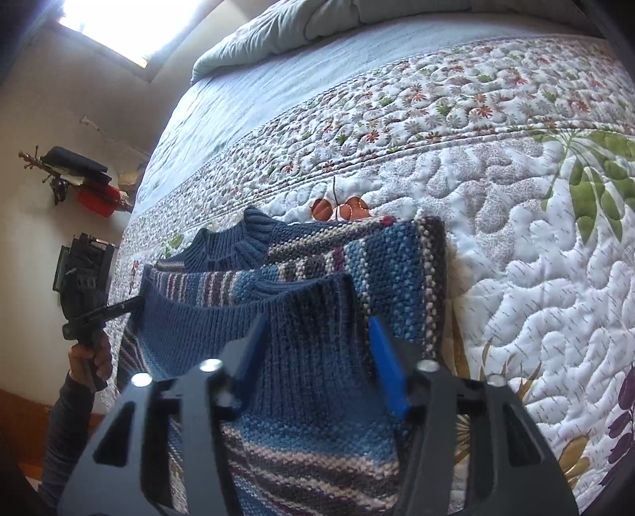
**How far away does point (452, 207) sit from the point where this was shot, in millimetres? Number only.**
136

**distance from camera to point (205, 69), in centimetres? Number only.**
79.0

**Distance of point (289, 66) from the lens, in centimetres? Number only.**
40.4

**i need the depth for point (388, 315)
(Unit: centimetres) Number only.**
11.9

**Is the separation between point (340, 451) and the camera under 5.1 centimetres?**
Nope

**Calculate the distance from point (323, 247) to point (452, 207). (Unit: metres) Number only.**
0.095

